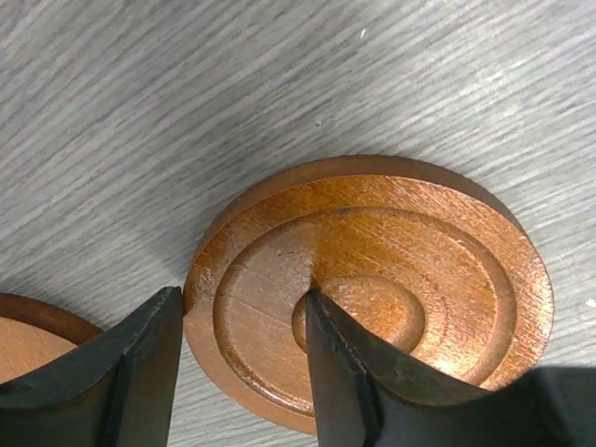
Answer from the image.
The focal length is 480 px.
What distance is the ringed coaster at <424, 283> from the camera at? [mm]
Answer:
Maybe 139mm.
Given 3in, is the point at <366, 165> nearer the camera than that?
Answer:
No.
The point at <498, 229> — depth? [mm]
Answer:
Around 129mm.
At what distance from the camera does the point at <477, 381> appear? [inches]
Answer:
6.2in, roughly.
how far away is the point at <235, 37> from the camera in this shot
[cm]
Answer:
The camera is 11.4cm from the point at <235, 37>.
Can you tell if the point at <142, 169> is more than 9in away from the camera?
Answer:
No.
